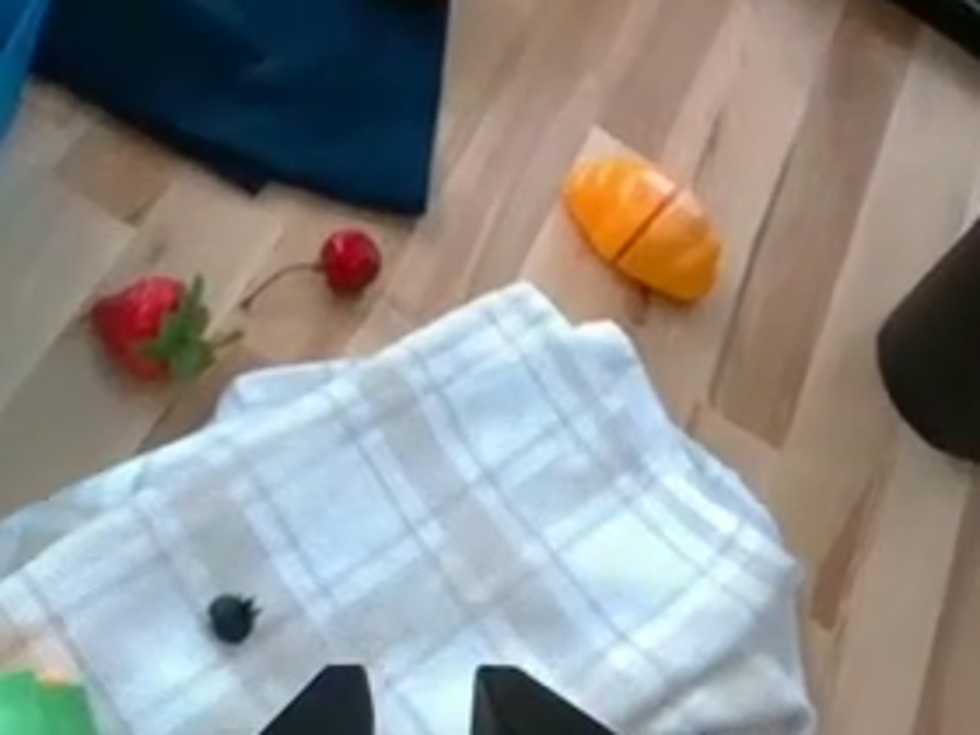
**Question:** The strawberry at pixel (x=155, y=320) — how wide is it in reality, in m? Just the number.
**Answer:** 0.035

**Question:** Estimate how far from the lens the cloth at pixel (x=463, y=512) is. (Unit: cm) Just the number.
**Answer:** 39.1

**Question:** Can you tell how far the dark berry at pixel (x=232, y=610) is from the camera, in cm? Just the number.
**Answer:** 34.0

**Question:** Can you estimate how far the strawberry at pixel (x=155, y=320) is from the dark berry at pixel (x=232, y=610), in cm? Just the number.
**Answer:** 10.3

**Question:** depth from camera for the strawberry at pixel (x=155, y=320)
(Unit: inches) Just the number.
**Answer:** 14.7

